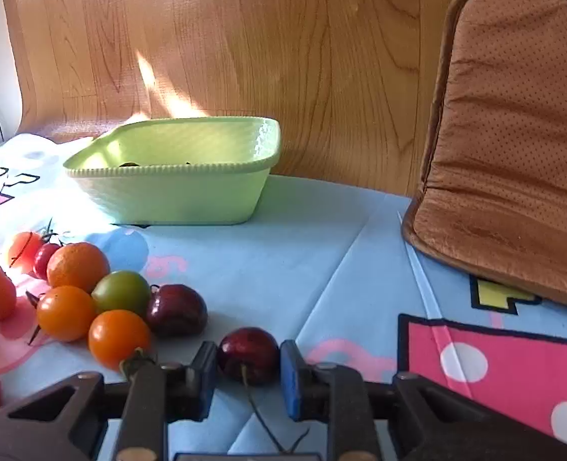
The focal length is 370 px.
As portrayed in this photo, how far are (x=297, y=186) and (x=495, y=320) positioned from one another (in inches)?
8.62

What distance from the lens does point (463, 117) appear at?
0.314 metres

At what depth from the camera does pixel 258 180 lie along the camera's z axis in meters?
0.263

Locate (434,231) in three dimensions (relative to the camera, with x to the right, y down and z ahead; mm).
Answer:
(115, -1, 269)

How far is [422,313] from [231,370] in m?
0.114

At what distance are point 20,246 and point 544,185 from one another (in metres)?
0.447

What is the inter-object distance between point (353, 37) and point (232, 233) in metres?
0.228

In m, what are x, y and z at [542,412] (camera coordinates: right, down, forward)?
(0.126, 0.081, 0.130)

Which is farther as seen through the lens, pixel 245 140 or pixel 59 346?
pixel 245 140

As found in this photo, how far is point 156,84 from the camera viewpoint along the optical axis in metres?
0.444

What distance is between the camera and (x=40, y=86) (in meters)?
0.530

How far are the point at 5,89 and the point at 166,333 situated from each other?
28.52 inches

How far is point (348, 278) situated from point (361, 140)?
0.673 feet

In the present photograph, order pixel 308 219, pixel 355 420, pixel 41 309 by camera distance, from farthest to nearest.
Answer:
pixel 308 219 > pixel 41 309 > pixel 355 420

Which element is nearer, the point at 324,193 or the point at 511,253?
the point at 511,253

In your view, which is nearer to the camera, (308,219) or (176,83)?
(308,219)

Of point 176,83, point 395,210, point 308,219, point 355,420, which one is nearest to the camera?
point 355,420

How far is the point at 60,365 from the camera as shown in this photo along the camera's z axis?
0.154 m

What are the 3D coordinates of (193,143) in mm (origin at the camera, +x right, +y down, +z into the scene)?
(-98, -97, 398)

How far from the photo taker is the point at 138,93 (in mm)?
465

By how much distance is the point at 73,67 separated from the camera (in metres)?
0.483

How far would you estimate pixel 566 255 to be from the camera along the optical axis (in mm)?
239

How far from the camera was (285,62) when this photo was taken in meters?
0.372
